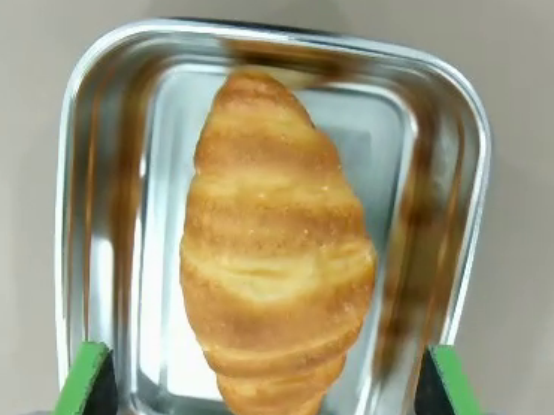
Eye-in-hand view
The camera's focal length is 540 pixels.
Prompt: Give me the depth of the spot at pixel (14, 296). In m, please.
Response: about 0.227 m

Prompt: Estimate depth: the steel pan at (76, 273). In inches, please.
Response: about 6.8 in

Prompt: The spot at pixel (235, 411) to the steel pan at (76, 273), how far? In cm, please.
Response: about 8.1 cm

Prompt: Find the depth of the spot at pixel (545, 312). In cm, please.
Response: about 22.0 cm

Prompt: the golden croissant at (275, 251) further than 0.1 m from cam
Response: yes

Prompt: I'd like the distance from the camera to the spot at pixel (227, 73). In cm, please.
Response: about 19.5 cm

